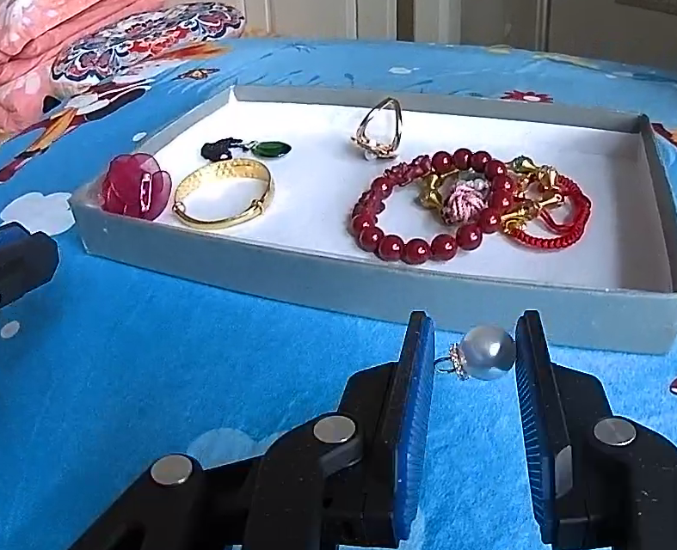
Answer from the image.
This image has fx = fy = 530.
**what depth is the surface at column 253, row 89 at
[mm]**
Looks like 373 millimeters.

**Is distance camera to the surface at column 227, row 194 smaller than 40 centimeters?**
Yep.

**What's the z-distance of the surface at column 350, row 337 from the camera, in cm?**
21.3 centimeters from the camera.

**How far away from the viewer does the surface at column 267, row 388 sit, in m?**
I'd say 0.197 meters.

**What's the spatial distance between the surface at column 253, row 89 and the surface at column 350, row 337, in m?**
0.235 meters or so.

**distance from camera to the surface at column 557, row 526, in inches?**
That's 2.5 inches.

